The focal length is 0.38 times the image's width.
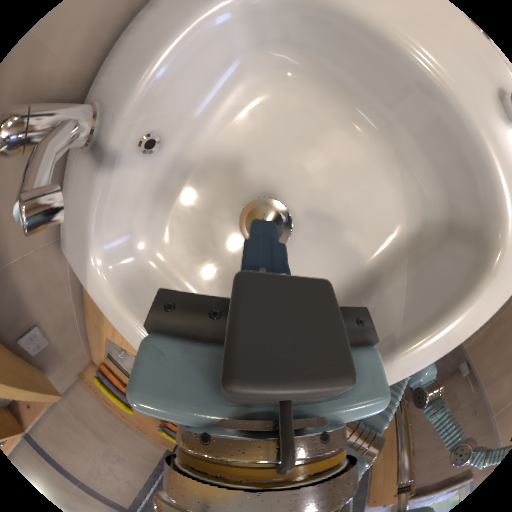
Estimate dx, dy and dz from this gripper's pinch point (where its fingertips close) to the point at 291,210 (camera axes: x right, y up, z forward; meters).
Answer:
(0.033, 0.030, 0.041)

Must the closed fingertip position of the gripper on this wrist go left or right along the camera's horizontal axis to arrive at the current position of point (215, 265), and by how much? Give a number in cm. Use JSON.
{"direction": "left", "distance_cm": 5.8}

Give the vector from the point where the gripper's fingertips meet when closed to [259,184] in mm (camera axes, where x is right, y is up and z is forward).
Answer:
(-1, 59, 40)

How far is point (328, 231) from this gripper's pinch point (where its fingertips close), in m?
0.081

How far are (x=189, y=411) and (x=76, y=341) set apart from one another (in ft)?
3.217

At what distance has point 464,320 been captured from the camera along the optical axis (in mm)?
85

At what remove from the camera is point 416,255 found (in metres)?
0.149

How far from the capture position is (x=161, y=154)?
175mm

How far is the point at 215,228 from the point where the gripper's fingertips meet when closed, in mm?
94

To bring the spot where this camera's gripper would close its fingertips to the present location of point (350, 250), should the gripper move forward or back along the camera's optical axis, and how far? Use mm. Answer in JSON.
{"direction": "forward", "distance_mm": 34}

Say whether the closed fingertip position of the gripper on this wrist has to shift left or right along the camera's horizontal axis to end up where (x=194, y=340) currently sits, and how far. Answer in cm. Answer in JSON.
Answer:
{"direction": "left", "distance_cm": 2.6}

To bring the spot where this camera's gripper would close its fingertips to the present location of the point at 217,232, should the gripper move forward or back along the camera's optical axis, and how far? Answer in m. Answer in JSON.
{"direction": "forward", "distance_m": 0.076}

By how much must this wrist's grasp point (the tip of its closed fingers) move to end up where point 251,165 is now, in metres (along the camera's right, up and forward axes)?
(-0.010, 0.078, 0.033)

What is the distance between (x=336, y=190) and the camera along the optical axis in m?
0.174

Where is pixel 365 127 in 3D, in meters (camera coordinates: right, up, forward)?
(0.101, 0.119, 0.131)

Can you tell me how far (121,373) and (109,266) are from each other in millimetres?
921

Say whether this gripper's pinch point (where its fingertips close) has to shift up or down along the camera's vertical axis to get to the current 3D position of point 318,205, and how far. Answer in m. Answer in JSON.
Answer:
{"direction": "up", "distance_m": 0.034}

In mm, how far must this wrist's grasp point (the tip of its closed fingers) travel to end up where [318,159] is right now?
96

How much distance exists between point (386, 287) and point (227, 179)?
0.208 m

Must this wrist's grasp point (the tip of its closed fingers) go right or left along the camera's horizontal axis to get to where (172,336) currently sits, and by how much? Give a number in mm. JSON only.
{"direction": "left", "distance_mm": 34}
